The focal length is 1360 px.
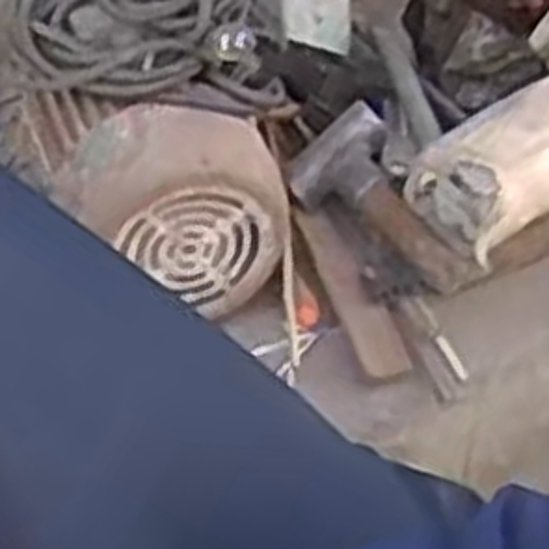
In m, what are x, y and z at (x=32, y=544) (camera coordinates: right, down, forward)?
(-0.089, 0.099, 0.495)

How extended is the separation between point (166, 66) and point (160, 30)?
0.091ft

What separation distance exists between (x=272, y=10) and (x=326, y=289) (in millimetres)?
293

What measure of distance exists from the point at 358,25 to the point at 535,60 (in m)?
0.20

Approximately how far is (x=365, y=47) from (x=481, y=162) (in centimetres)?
31.0

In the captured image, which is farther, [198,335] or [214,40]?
[214,40]

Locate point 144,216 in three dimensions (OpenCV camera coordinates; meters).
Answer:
(-0.094, -0.042, 0.985)

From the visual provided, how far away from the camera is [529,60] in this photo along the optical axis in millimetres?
1136

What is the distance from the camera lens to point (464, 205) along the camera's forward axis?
3.263 feet

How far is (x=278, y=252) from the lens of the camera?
104.2 centimetres

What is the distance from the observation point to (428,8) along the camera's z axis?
120.5 centimetres

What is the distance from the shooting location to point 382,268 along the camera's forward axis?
106.4 cm

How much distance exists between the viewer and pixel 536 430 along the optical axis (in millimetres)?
1148

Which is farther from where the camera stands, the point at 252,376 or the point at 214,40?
the point at 214,40

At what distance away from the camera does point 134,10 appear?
3.219 feet

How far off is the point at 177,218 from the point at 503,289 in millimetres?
286

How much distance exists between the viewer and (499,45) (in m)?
1.14

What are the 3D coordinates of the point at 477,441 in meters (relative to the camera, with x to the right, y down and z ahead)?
(0.168, 0.139, 1.120)

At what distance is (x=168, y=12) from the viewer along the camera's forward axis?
965mm

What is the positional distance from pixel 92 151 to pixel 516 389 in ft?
1.29
